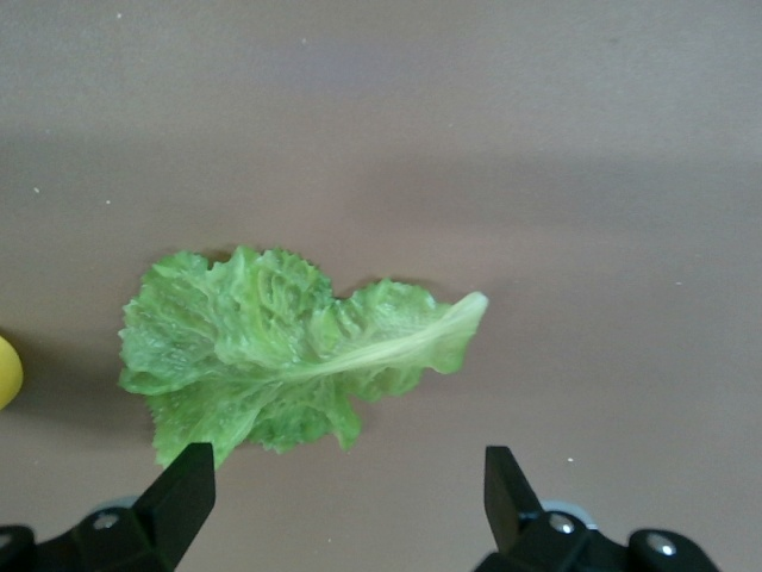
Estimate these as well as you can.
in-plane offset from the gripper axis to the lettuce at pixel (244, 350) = left: 5.0 cm, up: 2.8 cm
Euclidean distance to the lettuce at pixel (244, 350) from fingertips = 7.0 cm
